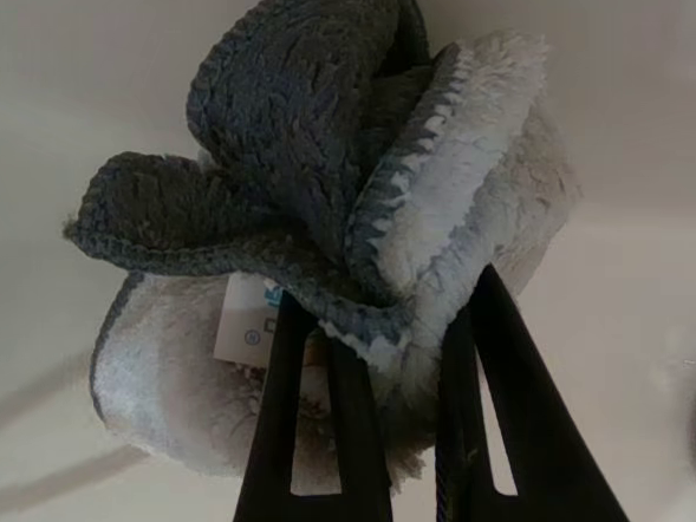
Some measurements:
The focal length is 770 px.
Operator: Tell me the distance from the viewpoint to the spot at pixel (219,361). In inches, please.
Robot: 5.0
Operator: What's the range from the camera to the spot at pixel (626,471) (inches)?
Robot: 9.9
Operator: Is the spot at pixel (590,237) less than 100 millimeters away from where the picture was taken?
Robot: no
